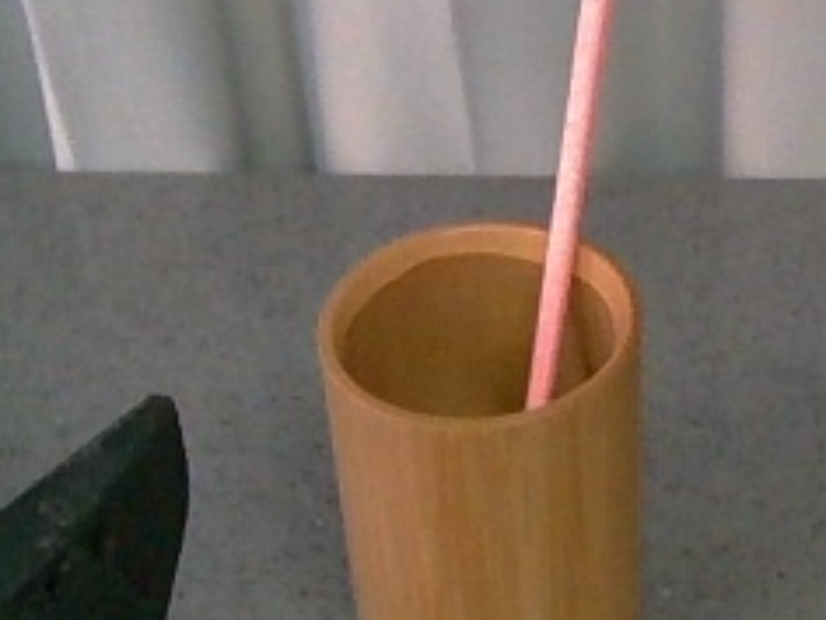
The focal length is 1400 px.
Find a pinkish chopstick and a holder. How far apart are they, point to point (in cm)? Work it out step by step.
Pinkish chopstick: at (575, 148), depth ≈ 36.7 cm
Holder: at (484, 502), depth ≈ 32.9 cm
Offset in the image plane ≈ 8.5 cm
Depth offset = 36.7 - 32.9 = 3.8 cm
Distance = √(offset in the image plane² + depth offset²) = √(8.5² + 3.8²) = 9.3 cm
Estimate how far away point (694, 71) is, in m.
0.66
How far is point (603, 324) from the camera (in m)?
0.36
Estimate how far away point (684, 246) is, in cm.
60.7
